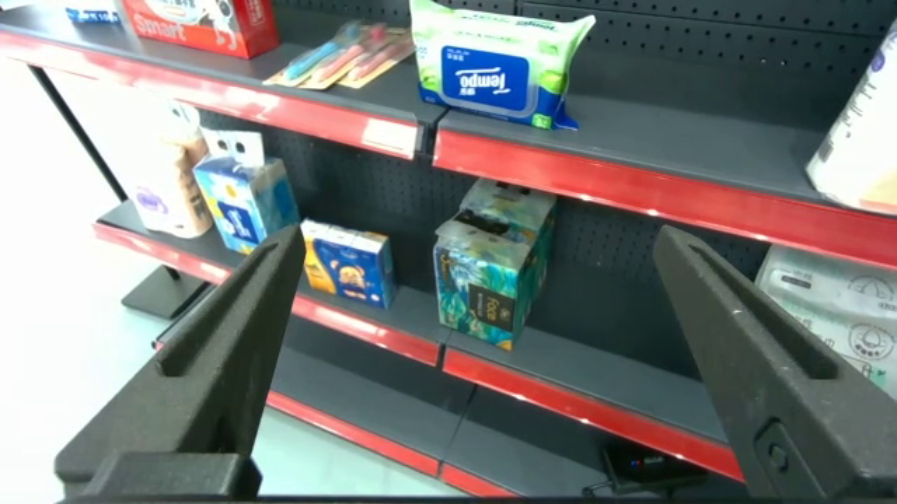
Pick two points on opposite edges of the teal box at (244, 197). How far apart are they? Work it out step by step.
Real size ≈ 14.5 cm
Edges: (211, 212), (287, 179)
Size in pixels = √((287 − 211)² + (212 − 179)²) = 83 px
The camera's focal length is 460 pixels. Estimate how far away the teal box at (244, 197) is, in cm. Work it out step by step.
Distance = focal length × real size / size in pixels = 460 × 14.5 / 83 = 80.4 cm
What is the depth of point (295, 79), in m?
0.537
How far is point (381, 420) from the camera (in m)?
0.958
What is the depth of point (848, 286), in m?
0.569
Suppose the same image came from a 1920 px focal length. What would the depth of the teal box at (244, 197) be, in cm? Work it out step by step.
Distance = focal length × real size / size in pixels = 1920 × 14.5 / 83 = 335.4 cm
